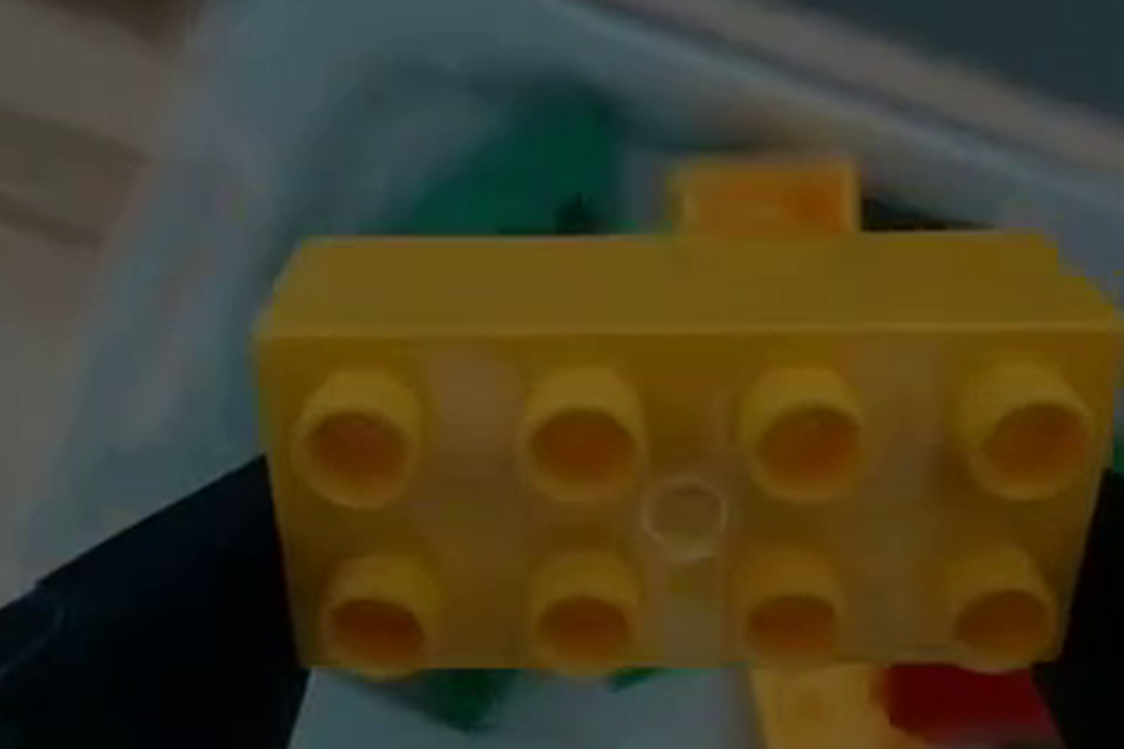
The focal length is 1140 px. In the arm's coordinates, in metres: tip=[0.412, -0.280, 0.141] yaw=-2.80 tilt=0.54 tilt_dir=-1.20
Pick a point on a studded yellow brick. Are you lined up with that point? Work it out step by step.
Studded yellow brick: pixel (691, 495)
Spot straight below the gripper: (676, 491)
Offset right in the image ≈ -0.001 m
Offset up in the image ≈ -0.001 m
Image right, in the arm's axes = (cos(yaw), sin(yaw)) = (cos(-2.80), sin(-2.80)) = (-0.942, -0.335)
Image up, in the arm's axes = (-sin(yaw), cos(yaw)) = (0.335, -0.942)
Move = offset right × image right + offset up × image up = -0.001 × (-0.942, -0.335) + (-0.001) × (0.335, -0.942) = (0.001, 0.001) m
New position = tip + move = (0.412, -0.280) + (0.001, 0.001) = (0.413, -0.279) m
Length of the move = √(0.001² + 0.001²) = 0.001 m
Lined up (within 0.02 m)? 0.001 < 0.02, so yes
